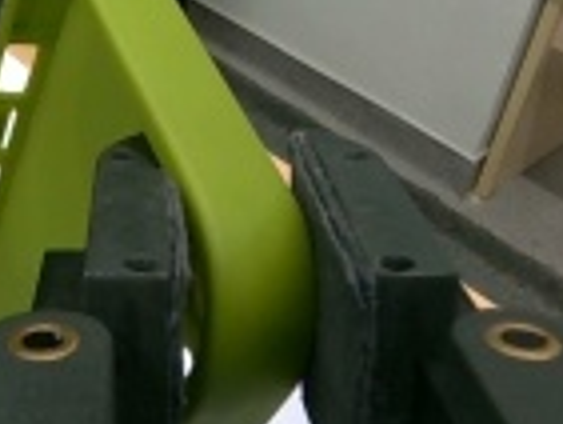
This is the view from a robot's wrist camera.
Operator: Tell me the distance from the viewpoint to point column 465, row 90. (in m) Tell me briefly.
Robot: Point column 465, row 90 sits 1.60 metres from the camera.
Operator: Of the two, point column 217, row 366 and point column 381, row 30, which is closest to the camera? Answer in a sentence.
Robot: Of point column 217, row 366 and point column 381, row 30, nearest the camera position is point column 217, row 366.
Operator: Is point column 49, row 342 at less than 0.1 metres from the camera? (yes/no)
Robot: yes
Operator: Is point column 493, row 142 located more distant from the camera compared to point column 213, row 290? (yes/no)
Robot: yes
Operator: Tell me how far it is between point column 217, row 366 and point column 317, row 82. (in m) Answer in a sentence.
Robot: The segment joining point column 217, row 366 and point column 317, row 82 has a length of 1.75 metres.
